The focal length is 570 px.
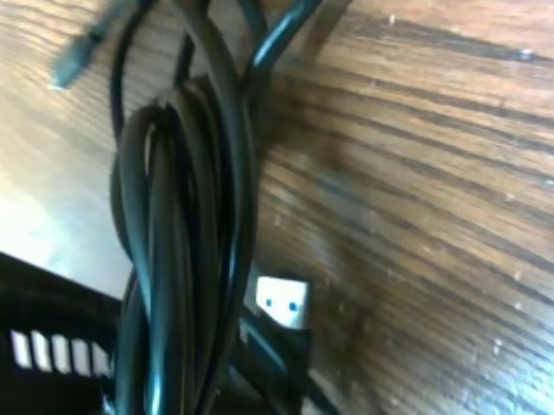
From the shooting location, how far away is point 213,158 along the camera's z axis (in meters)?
0.105

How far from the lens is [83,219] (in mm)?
263

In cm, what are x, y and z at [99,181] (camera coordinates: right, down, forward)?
(-7.5, -1.1, 23.2)

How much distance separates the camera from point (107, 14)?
0.185m

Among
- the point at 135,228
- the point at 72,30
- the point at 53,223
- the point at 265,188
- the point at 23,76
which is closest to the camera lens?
the point at 135,228

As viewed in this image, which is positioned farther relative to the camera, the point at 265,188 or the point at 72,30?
the point at 72,30

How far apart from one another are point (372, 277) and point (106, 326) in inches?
2.43

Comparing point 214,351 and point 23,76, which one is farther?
point 23,76

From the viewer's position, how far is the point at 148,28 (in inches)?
6.67

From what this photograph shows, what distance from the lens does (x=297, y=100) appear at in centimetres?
13.0

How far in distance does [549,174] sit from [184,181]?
57 millimetres

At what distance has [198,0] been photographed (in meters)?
0.140

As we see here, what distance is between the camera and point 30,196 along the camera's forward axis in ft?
1.073

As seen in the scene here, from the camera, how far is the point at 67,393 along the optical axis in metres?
0.100

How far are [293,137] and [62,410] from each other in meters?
0.077

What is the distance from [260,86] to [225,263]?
0.153ft

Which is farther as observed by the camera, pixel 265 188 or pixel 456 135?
pixel 265 188

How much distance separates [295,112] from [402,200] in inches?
1.26

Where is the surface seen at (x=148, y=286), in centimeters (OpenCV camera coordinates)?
(-2.0, 1.2, 8.5)

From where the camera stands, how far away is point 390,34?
107mm

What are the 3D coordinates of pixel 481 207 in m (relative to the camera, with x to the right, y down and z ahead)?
(0.034, 0.000, 0.104)

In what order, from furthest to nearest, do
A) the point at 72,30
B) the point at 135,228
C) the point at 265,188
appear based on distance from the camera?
1. the point at 72,30
2. the point at 265,188
3. the point at 135,228

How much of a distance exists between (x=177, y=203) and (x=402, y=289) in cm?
5.4
